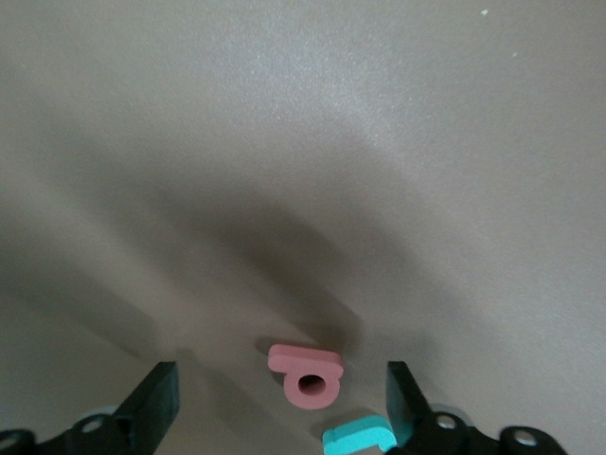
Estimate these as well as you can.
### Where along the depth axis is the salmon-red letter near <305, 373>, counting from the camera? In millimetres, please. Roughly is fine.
156mm.

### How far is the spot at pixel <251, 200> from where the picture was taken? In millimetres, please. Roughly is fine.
145mm.

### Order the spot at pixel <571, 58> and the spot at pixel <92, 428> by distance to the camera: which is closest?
The spot at pixel <92, 428>.

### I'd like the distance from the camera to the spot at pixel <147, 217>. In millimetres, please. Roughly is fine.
146mm.

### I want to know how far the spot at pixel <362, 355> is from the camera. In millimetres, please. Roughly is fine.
162mm.

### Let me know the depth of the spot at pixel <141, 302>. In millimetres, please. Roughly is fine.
155mm.

